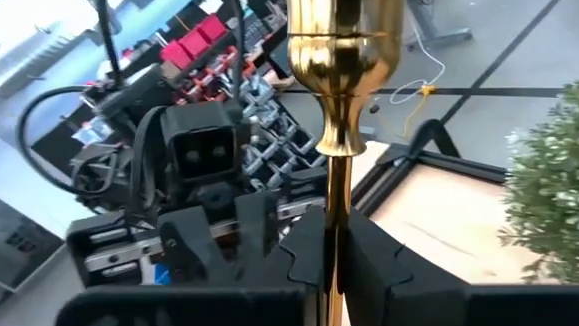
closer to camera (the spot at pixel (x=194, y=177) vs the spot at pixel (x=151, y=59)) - The spot at pixel (x=194, y=177).
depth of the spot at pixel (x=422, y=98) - 2.39 m.
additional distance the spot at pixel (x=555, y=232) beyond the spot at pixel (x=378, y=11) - 0.16 m.
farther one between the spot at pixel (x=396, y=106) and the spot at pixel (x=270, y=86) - The spot at pixel (x=396, y=106).
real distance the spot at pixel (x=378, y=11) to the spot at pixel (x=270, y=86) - 2.08 m.
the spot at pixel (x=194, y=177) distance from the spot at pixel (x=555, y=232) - 0.26 m.
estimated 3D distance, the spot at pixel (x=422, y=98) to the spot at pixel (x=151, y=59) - 3.19 m.
